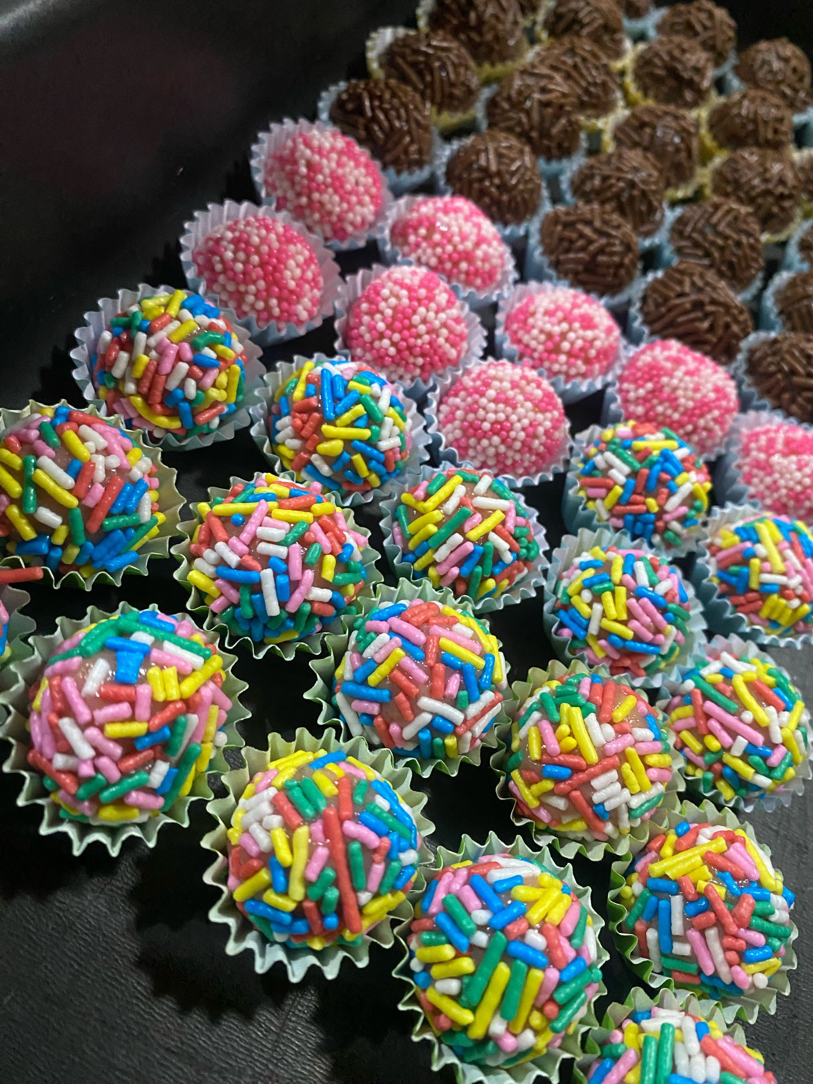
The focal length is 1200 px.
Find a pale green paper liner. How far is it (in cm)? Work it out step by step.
Location: (220, 862)
Edge pixels: (263, 972), (328, 730)
Size in pixels = sqrt((328 - 263)^2 + (972 - 730)^2) = 251 px
Actual size: about 3.7 cm
Distance from the camera = focal length * actual size / size in pixels = 1200 * 3.7 / 251 = 17.7 cm
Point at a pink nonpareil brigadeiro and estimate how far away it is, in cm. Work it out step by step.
Location: (679, 393)
Edge pixels: (628, 362), (731, 425)
Size in pixels = sqrt((731 - 628)^2 + (425 - 362)^2) = 121 px
Actual size: about 2.5 cm
Distance from the camera = focal length * actual size / size in pixels = 1200 * 2.5 / 121 = 24.8 cm
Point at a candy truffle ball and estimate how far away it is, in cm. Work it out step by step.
Location: (128, 718)
Edge pixels: (63, 815), (189, 620)
Size in pixels = sqrt((189 - 63)^2 + (815 - 620)^2) = 232 px
Actual size: about 3.3 cm
Distance from the camera = focal length * actual size / size in pixels = 1200 * 3.3 / 232 = 17.1 cm
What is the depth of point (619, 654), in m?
0.21
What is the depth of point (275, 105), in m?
0.26
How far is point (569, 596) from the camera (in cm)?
21.8
